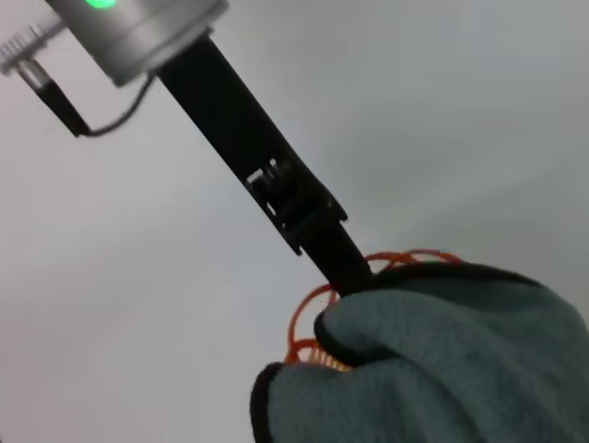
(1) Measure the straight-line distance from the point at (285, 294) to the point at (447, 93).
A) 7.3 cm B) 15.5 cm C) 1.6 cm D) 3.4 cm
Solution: B
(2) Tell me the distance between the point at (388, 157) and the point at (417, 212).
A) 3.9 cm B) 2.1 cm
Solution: A
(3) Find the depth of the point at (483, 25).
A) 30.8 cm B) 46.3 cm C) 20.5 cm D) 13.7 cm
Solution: B
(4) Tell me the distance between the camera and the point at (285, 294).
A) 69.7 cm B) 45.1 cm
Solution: B
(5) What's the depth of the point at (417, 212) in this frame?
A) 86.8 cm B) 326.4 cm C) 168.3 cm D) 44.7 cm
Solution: D
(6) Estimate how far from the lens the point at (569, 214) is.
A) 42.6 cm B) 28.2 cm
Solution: A
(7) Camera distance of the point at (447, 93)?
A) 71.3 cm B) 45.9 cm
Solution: B
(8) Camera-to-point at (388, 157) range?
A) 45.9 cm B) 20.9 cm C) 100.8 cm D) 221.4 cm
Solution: A
